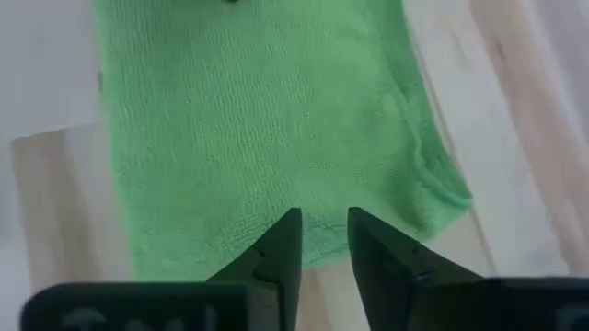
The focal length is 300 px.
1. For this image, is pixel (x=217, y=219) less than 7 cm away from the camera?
No.
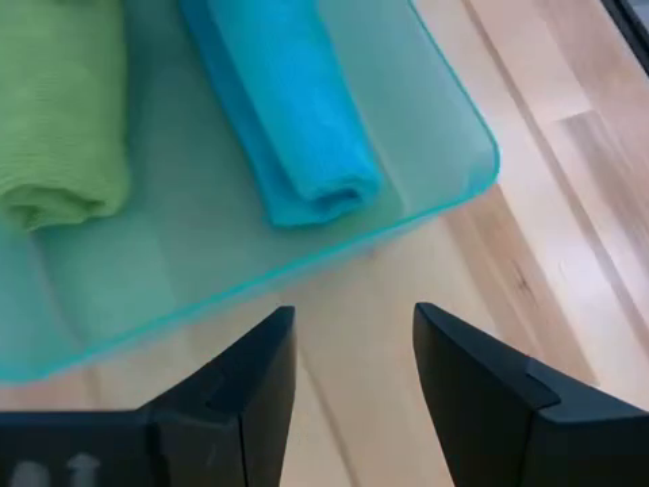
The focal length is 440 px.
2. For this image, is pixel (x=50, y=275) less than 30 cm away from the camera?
Yes.
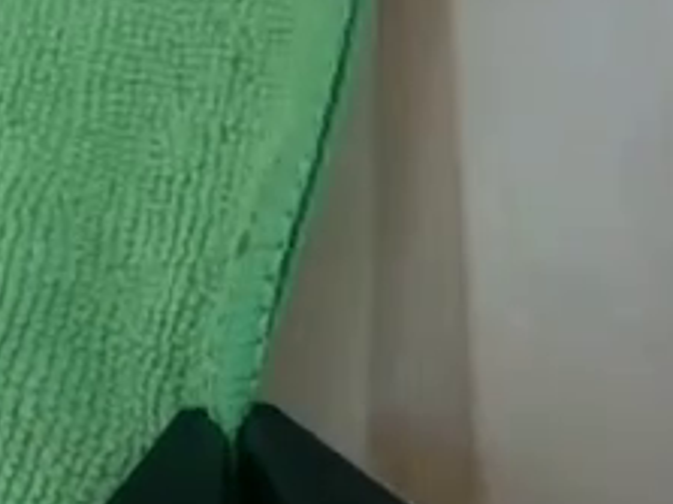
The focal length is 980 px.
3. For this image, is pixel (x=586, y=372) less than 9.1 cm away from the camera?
No.
